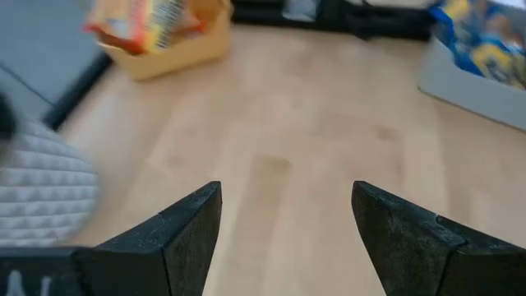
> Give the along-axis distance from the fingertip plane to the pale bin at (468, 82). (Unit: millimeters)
252
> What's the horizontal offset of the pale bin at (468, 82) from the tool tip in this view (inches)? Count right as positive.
9.9
